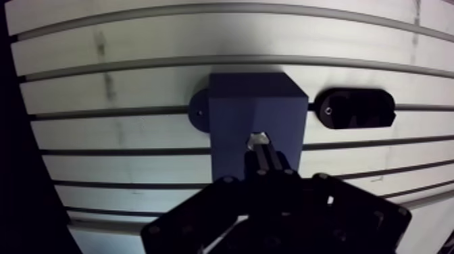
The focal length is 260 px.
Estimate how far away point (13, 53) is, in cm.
22.2
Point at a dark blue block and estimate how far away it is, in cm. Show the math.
Location: (257, 100)
Edges: (209, 127), (304, 125)
Apparent size = sqrt((304 - 209)**2 + (127 - 125)**2) = 95 px
Real size ~ 7.4 cm
Depth = focal length * real size / apparent size = 260 * 7.4 / 95 = 20.3 cm
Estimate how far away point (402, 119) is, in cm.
27.2
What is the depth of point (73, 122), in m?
0.266
